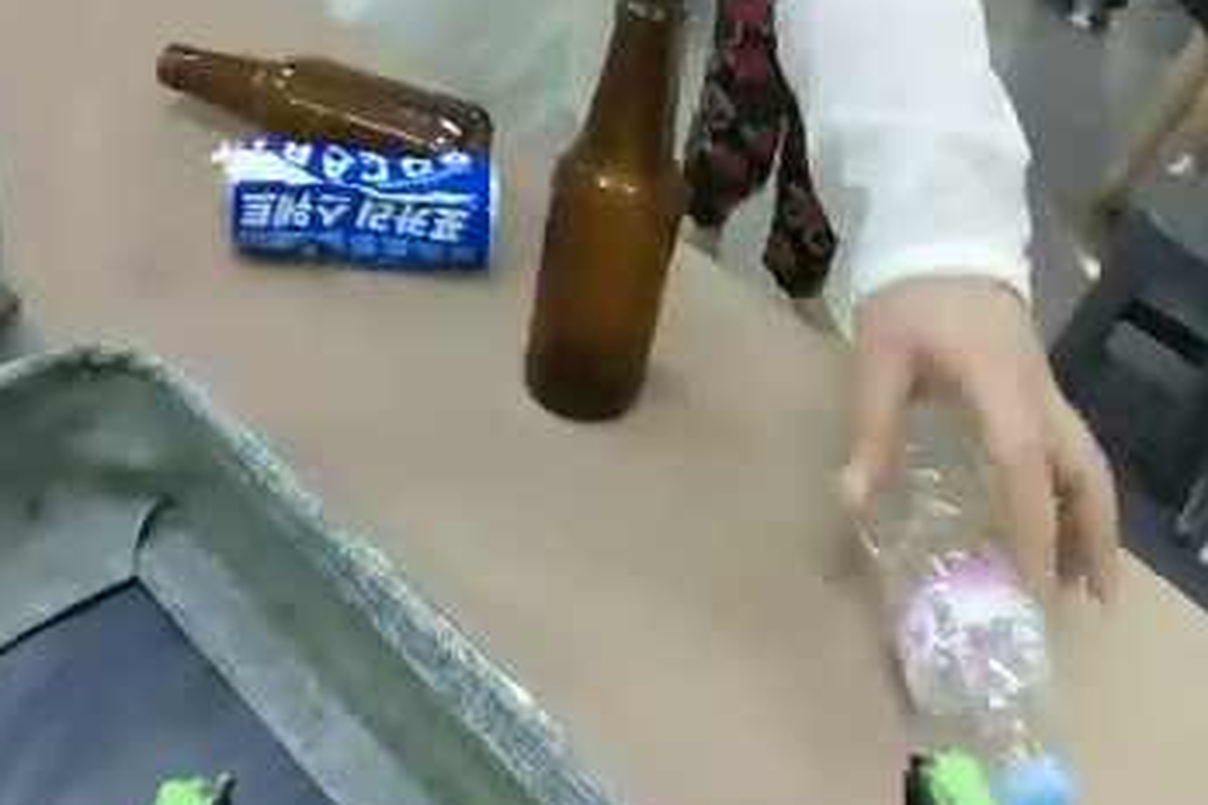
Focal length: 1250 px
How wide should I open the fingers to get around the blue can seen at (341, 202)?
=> Just about 0.054 meters.
